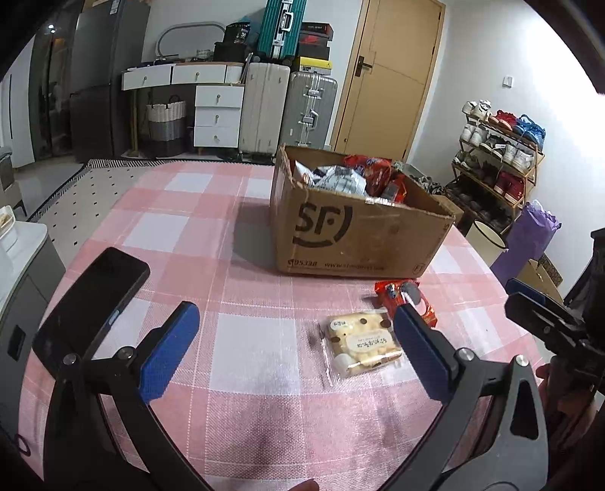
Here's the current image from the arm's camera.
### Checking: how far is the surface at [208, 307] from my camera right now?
~25.0 centimeters

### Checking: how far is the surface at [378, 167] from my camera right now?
~33.9 centimeters

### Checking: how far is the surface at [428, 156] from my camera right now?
~250.5 centimeters

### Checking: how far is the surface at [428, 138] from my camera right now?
~249.0 centimeters

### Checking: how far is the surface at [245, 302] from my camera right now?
~26.8 centimeters

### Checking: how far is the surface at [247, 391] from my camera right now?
~18.2 centimeters

